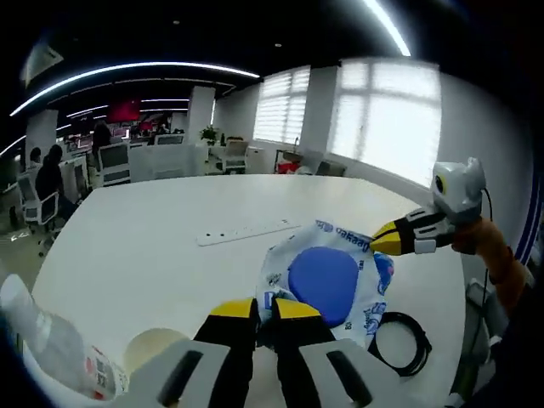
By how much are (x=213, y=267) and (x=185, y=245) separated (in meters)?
0.096

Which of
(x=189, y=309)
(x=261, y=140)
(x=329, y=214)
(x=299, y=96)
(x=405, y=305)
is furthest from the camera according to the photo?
(x=261, y=140)

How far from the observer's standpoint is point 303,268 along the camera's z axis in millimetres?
163

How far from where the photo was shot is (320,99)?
260.4cm

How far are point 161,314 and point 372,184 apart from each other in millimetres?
1843

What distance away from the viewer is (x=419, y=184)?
1.572 meters

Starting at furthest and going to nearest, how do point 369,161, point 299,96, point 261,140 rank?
point 261,140 → point 299,96 → point 369,161

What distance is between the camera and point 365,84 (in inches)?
72.40

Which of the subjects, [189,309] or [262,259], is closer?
[189,309]

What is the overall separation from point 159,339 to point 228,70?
4586 millimetres

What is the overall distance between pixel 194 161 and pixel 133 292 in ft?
3.336

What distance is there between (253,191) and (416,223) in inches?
25.23

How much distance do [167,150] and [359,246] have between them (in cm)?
113.2

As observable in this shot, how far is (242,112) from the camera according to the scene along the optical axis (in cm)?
479.5

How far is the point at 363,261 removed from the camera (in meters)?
0.210

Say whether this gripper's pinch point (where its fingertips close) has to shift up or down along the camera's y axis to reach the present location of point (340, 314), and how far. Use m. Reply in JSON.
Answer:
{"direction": "down", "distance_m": 0.029}

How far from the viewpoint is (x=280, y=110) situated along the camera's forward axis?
11.610ft

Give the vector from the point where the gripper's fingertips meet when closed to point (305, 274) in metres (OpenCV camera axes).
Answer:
(0.037, 0.003, 0.033)

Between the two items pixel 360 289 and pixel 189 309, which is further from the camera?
pixel 189 309

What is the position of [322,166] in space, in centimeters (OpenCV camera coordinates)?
(72.4, -66.2, 225.9)

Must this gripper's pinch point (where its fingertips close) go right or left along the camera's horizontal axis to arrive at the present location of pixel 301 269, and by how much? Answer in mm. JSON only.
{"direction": "right", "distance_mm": 33}

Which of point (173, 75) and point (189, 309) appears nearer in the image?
point (189, 309)

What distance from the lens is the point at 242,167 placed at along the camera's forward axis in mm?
3211

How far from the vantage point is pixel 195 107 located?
452.5 centimetres

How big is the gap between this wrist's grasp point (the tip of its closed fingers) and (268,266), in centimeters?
3.5

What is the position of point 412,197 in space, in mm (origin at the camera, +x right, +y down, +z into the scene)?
(1775, -226, 1675)

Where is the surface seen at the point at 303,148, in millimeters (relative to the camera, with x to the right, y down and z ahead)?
(665, -1260, 3148)
